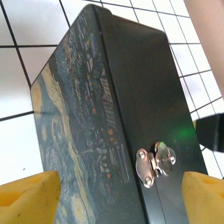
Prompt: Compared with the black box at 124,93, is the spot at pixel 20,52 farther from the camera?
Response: Yep.

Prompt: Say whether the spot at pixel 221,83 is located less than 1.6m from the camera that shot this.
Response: Yep.

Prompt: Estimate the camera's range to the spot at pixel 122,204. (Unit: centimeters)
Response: About 12.2cm.

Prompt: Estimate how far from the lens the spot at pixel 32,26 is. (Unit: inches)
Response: About 11.6in.

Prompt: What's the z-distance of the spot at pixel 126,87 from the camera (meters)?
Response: About 0.127m.

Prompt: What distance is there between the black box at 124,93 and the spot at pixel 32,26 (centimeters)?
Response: About 25.0cm.

